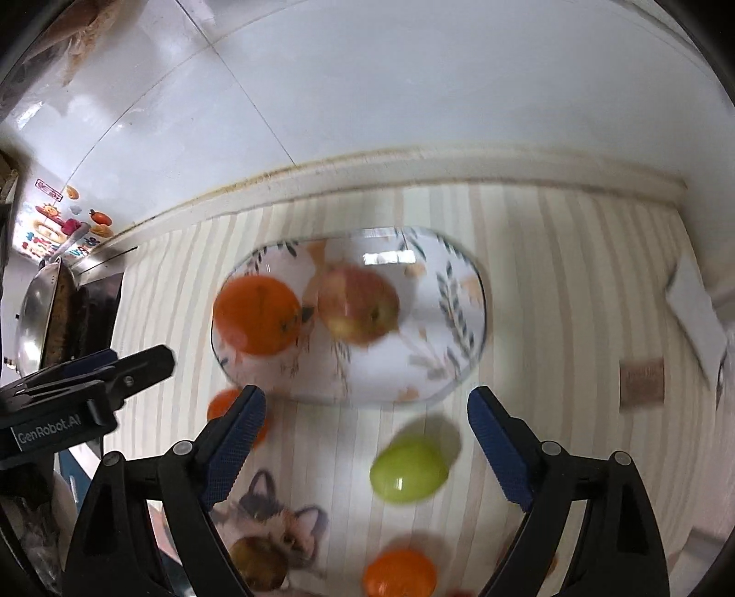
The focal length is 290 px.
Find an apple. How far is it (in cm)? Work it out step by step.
Position in the image: (359, 303)
Edge pixels: (317, 297), (398, 313)
Size in pixels = sqrt((398 - 317)^2 + (313 - 297)^2) = 83 px
Actual size ≈ 6.4 cm
Distance from the camera = focal length * actual size / size in pixels = 290 * 6.4 / 83 = 22.4 cm
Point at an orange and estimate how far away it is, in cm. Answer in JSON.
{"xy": [257, 315], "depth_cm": 22.0}
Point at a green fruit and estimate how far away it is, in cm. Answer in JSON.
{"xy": [409, 469], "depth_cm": 18.3}
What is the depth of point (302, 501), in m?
0.232
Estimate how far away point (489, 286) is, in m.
0.246
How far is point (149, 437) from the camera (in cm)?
30.7
